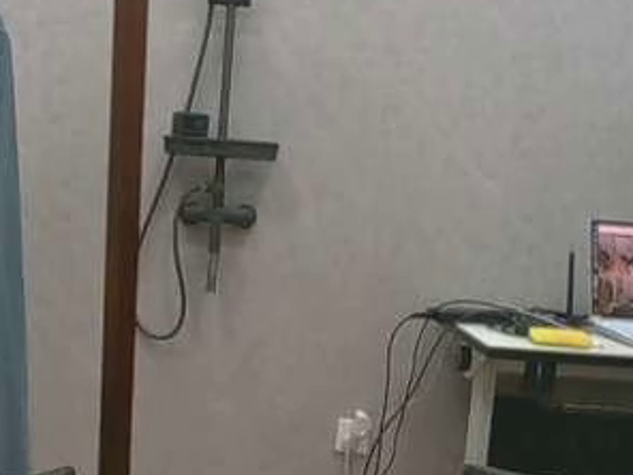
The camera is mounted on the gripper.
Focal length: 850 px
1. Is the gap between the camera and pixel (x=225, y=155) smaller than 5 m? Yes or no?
yes
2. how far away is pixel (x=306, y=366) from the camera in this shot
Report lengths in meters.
~2.2 m
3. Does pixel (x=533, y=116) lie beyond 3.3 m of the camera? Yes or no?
no
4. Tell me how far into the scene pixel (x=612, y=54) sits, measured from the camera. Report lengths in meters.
~2.2 m
